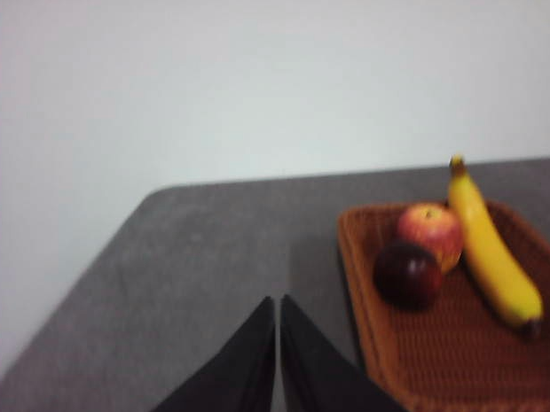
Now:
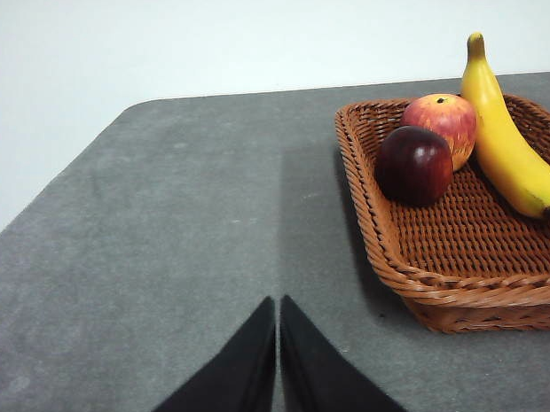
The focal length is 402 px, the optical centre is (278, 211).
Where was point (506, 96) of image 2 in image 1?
[489, 202]
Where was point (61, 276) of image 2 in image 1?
[95, 379]
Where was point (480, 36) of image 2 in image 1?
[461, 159]
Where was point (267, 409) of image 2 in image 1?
on the gripper
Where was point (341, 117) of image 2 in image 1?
[342, 222]
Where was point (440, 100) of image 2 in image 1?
[428, 214]
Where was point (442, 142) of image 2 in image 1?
[431, 254]
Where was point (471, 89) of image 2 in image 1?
[456, 202]
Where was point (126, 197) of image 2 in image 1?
[150, 293]
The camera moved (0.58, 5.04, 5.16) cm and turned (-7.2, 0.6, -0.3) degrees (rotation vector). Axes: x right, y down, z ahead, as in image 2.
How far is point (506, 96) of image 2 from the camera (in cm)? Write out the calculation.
Same point in image 1: (489, 202)
Lens distortion: small
Corrected for the turn = (489, 202) rotated by (7.2, -0.6, 0.3) degrees = (486, 152)
Shift in y = 152 - 96 = 56 px
Pixels from centre = 152 - 211 = -59 px
Depth = (focal length * move down - pixels from centre * move ahead) / shift = (402 * 5.04 - (-59) * 5.16) / 56 = (2026.08 - (-304.44)) / 56 = 2330.52 / 56 = 41.6 cm
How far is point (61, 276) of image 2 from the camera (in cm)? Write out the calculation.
Same point in image 1: (95, 379)
Lens distortion: small
Corrected for the turn = (95, 379) rotated by (7.2, -0.6, 0.3) degrees = (97, 322)
Shift in y = 322 - 276 = 46 px
Pixels from centre = 322 - 211 = 111 px
Depth = (focal length * move down - pixels from centre * move ahead) / shift = (402 * 5.04 - 111 * 5.16) / 46 = (2026.08 - 572.76) / 46 = 1453.32 / 46 = 31.6 cm
